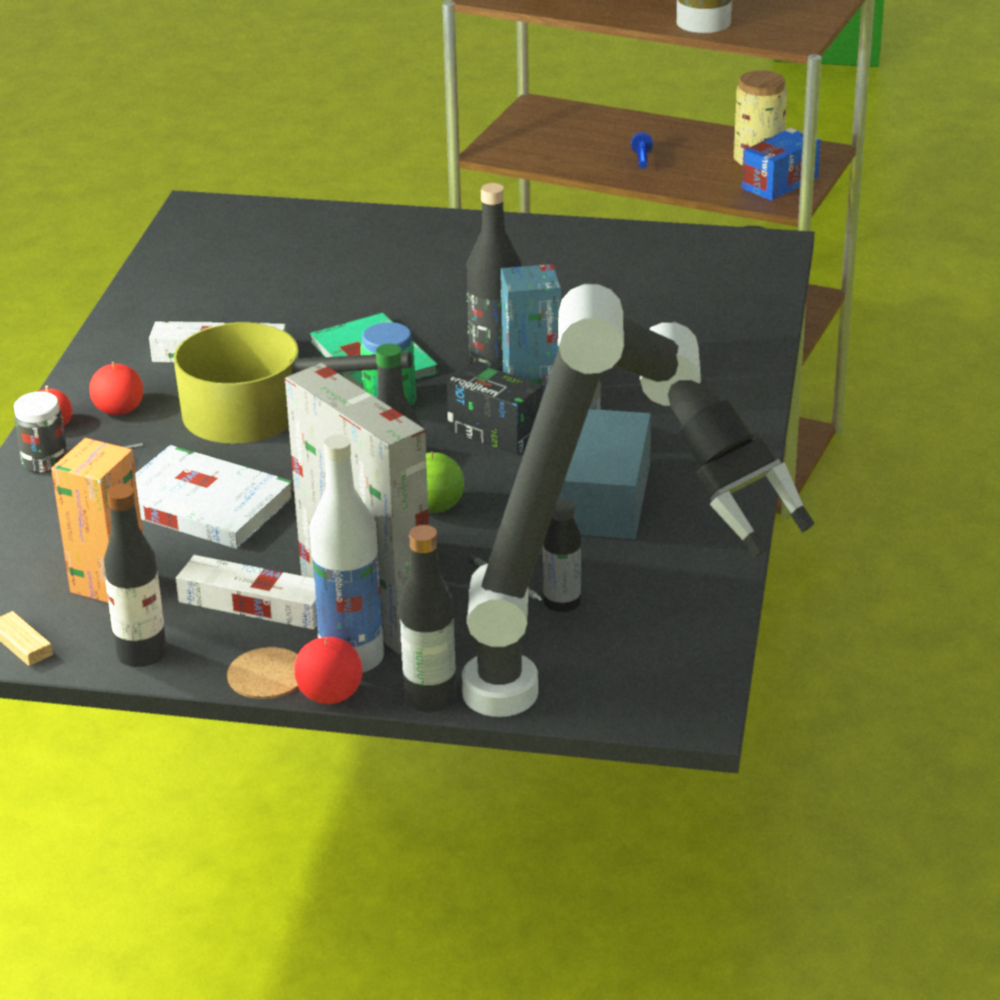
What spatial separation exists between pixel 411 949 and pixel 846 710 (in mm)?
849

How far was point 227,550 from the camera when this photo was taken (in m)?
2.922

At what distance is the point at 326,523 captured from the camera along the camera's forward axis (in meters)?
2.602

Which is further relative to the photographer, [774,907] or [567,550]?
[774,907]

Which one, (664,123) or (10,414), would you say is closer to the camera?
(664,123)

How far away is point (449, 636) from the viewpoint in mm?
2600

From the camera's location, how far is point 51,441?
3.054 meters

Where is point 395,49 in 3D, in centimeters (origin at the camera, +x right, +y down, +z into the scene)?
(-26.9, -116.0, 590.3)

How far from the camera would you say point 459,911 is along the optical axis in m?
3.282

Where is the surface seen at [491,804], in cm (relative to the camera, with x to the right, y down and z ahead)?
(-1.3, 46.1, 347.1)

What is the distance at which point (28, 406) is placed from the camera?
3042 millimetres

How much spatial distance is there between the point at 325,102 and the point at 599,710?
3280mm

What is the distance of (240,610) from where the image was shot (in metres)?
2.803

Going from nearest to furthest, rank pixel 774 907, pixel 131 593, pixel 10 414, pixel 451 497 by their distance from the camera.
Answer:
pixel 131 593 → pixel 451 497 → pixel 774 907 → pixel 10 414

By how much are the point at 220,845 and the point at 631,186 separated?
1318mm

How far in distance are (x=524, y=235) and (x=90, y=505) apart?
111.0 centimetres

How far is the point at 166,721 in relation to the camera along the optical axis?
3651mm

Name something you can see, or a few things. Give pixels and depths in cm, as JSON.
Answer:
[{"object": "bottle", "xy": [132, 585], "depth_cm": 265.8}]
